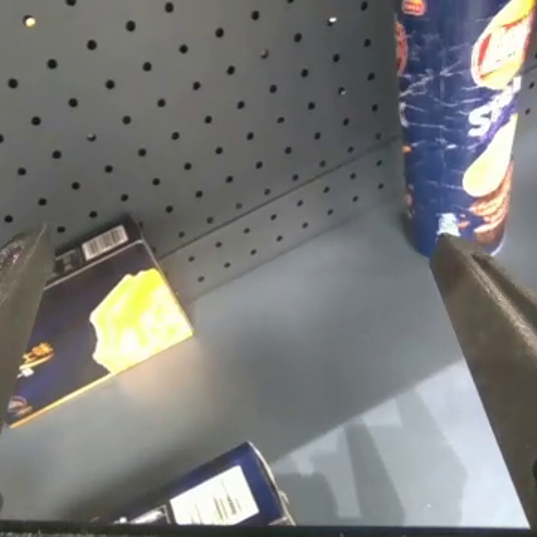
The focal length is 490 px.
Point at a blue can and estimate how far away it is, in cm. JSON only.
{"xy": [460, 36], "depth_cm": 24.6}
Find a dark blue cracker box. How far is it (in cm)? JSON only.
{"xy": [111, 318], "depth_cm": 35.6}
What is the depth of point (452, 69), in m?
0.259
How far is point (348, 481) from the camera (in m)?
0.280
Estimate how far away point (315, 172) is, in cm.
39.2
